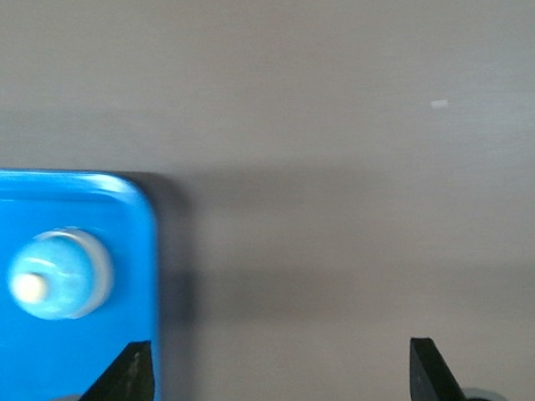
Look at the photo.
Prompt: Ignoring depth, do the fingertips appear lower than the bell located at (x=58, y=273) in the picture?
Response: yes

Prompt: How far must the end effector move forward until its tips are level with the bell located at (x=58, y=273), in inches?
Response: 4.9 inches

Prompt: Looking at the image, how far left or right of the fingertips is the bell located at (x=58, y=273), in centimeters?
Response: 15.5 centimeters left

